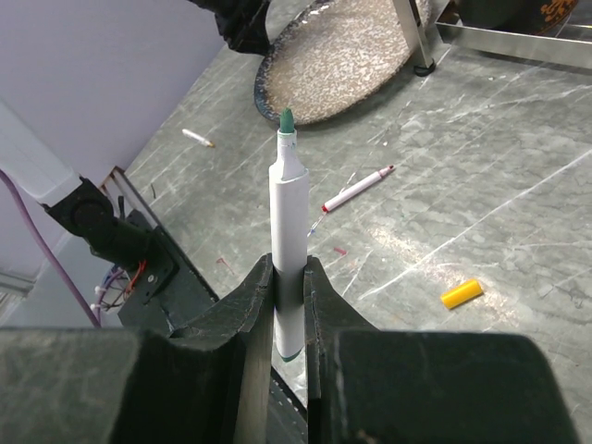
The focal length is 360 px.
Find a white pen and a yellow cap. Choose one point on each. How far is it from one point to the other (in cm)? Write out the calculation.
White pen: at (346, 194), depth ≈ 39.0 cm
Yellow cap: at (469, 290), depth ≈ 27.9 cm
Gap in the image plane ≈ 11.6 cm
Depth gap = 39.0 − 27.9 = 11.1 cm
Straight-line distance = √(gap in the image plane² + depth gap²) = √(11.6² + 11.1²) = 16.1 cm
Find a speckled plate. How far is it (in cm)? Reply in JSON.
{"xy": [342, 48], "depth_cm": 50.8}
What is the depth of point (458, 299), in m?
0.281
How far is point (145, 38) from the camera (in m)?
0.694
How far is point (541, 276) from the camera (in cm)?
26.4
